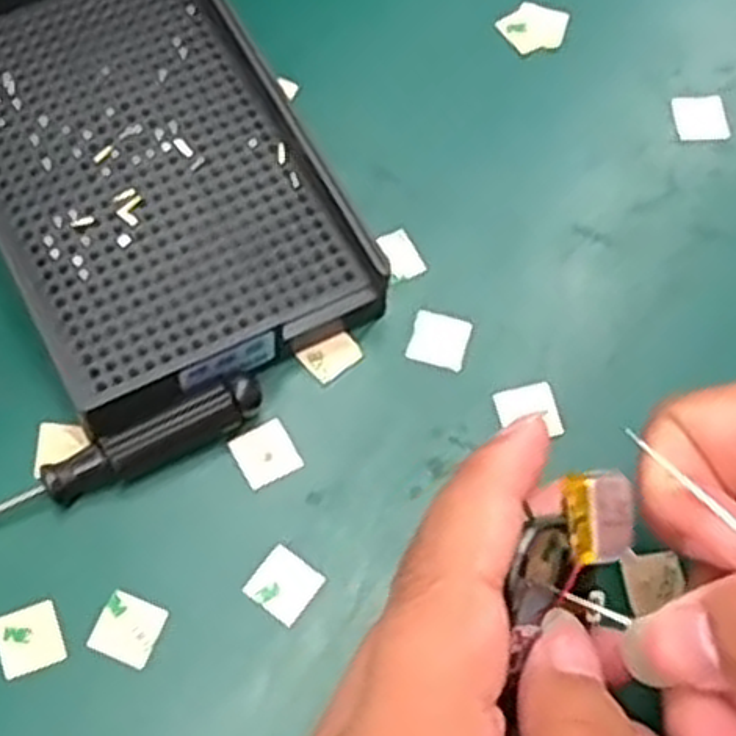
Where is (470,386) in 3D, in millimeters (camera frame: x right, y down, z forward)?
(28, 5, 298)

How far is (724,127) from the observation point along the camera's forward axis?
340mm

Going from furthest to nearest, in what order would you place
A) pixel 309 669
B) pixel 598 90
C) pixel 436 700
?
1. pixel 598 90
2. pixel 309 669
3. pixel 436 700

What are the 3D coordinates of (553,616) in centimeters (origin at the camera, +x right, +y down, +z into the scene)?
(4.0, 5.3, 23.1)

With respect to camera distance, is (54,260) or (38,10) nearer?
(54,260)

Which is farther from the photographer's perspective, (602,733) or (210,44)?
(210,44)

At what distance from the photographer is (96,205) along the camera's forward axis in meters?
0.294

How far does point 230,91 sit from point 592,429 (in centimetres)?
14.2

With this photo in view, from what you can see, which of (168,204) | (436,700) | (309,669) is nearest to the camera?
(436,700)

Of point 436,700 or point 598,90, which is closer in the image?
point 436,700

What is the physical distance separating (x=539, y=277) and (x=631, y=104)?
2.80 inches

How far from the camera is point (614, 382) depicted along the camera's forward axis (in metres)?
0.299

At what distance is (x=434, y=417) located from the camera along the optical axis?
0.293m

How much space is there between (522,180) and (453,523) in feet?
0.491

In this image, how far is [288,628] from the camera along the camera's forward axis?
26.6 cm

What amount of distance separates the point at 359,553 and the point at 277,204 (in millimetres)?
100

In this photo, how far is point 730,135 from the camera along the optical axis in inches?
13.40

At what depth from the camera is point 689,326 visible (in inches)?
12.19

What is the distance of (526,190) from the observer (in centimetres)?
32.3

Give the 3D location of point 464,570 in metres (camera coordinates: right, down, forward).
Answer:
(0.018, 0.038, 0.199)

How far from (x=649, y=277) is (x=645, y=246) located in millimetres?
10

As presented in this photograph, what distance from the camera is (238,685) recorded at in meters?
0.260

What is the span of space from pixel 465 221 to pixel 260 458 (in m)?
0.094
